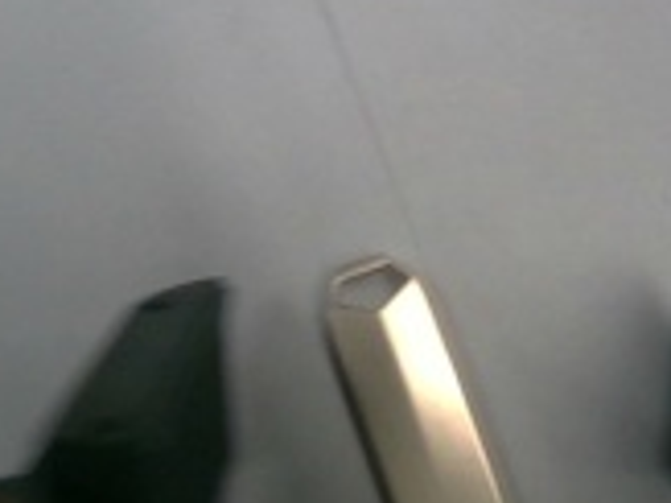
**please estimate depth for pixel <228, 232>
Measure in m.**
0.113 m

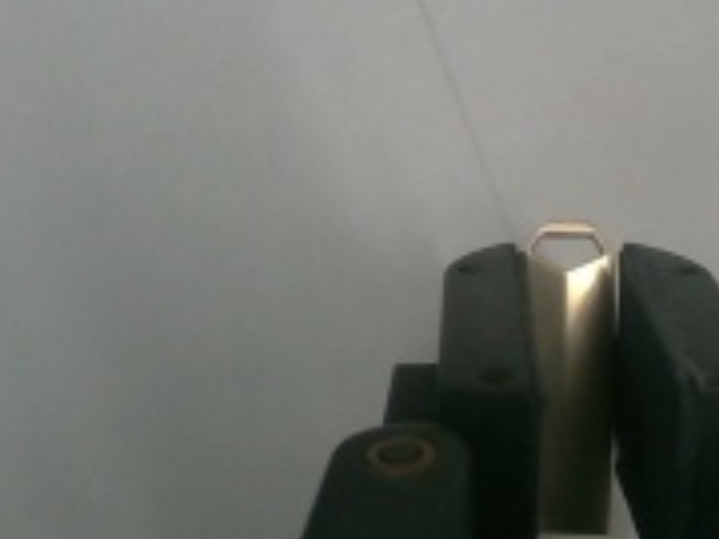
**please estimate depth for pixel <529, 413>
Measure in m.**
0.072 m

